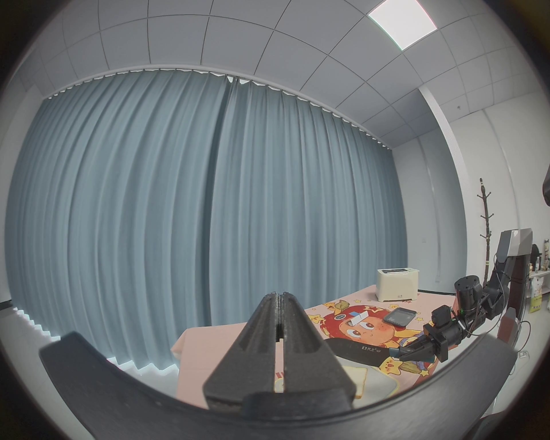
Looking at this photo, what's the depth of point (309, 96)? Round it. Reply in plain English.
I'd estimate 5ft.

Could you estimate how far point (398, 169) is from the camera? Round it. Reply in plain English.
Its depth is about 8ft.

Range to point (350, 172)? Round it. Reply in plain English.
It's 6ft away.

